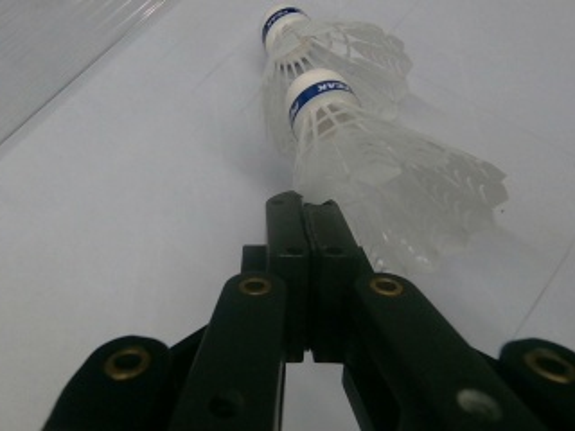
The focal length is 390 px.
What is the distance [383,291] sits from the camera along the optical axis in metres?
0.072

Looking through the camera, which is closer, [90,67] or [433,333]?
[433,333]

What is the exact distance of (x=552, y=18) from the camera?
8.01 inches

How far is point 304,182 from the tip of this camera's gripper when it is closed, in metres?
0.024

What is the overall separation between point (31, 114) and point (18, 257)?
0.082 meters

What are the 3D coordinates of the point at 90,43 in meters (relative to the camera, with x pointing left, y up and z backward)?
(0.113, 0.099, -0.218)

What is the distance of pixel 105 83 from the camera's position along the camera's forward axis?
207 millimetres

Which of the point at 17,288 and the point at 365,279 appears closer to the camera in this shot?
the point at 365,279

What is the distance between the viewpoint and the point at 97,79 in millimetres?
209

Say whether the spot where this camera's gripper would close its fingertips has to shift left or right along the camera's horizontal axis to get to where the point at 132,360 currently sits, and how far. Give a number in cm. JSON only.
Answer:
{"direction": "left", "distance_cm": 2.7}

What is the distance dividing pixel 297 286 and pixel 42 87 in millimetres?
207

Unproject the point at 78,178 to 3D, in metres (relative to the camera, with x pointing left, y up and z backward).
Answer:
(0.103, 0.018, -0.186)

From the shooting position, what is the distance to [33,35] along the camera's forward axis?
224 mm

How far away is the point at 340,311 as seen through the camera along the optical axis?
0.081 meters

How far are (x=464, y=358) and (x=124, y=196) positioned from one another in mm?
164

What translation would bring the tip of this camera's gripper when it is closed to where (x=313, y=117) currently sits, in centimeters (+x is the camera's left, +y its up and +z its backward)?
(-0.6, 3.9, -1.6)

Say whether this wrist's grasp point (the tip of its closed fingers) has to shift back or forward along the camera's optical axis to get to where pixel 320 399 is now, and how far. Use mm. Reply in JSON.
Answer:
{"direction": "forward", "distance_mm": 31}

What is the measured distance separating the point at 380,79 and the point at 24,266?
183 mm

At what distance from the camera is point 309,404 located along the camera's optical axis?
0.143 meters

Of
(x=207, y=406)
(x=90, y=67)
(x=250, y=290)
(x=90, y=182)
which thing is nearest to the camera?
(x=207, y=406)

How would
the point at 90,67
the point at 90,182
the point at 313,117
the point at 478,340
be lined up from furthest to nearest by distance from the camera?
the point at 90,67 > the point at 90,182 > the point at 478,340 > the point at 313,117

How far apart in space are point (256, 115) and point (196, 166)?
0.127 ft

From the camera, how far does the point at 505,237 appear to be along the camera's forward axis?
163 mm

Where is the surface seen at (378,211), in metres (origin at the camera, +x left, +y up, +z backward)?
(-0.031, 0.002, -0.135)

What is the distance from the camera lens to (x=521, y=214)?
6.55 inches

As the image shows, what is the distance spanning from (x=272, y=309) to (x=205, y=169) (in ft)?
0.419

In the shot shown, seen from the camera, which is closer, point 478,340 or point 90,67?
point 478,340
